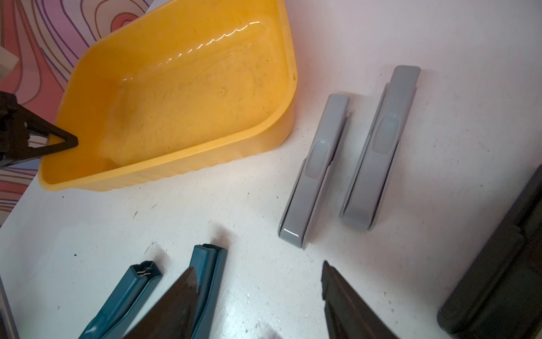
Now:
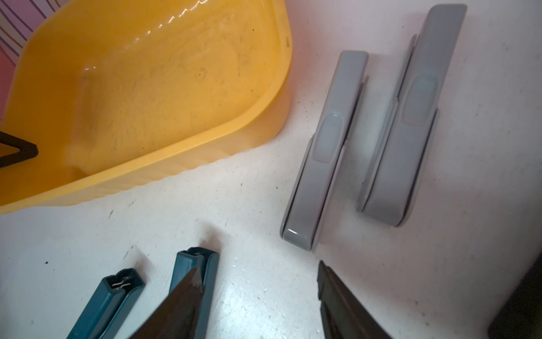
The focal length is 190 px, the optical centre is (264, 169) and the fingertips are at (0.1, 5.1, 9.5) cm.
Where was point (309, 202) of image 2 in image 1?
[301, 208]
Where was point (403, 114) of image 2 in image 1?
[373, 144]
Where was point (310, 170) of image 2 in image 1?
[303, 183]
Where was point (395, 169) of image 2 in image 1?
[365, 185]
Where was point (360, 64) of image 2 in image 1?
[343, 104]
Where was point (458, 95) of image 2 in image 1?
[420, 131]
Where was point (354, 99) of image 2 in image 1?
[338, 130]
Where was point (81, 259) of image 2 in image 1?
[107, 252]
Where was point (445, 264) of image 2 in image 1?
[407, 262]
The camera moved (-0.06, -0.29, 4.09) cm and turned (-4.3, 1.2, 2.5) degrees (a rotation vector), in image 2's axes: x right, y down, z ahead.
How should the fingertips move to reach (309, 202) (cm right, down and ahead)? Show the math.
In image 1: (301, 208)
Lens distortion: small
Without the rotation = (301, 208) rotated by (4.3, -1.2, -2.5) degrees = (298, 192)
Disparity in x = 298 - 309 = -11 px
Pixels from centre = 298 - 264 = 34 px
Depth = (focal length * move right - pixels from centre * move ahead) / disparity = (190 * (-0.06) - 34 * 4.09) / (-11) = (-11.4 - 139.06) / (-11) = -150.46 / (-11) = 13.7 cm
Right of the camera ≈ 3.3 cm
Down from the camera ≈ 2.2 cm
From the fingertips = (right, down, depth) - fingertips = (3.3, 2.2, 13.7) - (0.1, 5.1, 9.5) = (3.2, -2.9, 4.2) cm
Would the fingertips close on that exact spot? no
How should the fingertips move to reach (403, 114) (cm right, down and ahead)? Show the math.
In image 1: (373, 144)
Lens distortion: small
Without the rotation = (373, 144) rotated by (4.3, -1.2, -2.5) degrees = (368, 125)
Disparity in x = 368 - 403 = -35 px
Pixels from centre = 368 - 264 = 104 px
Depth = (focal length * move right - pixels from centre * move ahead) / disparity = (190 * (-0.06) - 104 * 4.09) / (-35) = (-11.4 - 425.36) / (-35) = -436.76 / (-35) = 12.5 cm
Right of the camera ≈ 9.2 cm
Down from the camera ≈ -3.4 cm
From the fingertips = (right, down, depth) - fingertips = (9.2, -3.4, 12.5) - (0.1, 5.1, 9.5) = (9.1, -8.5, 3.0) cm
Would the fingertips close on that exact spot? no
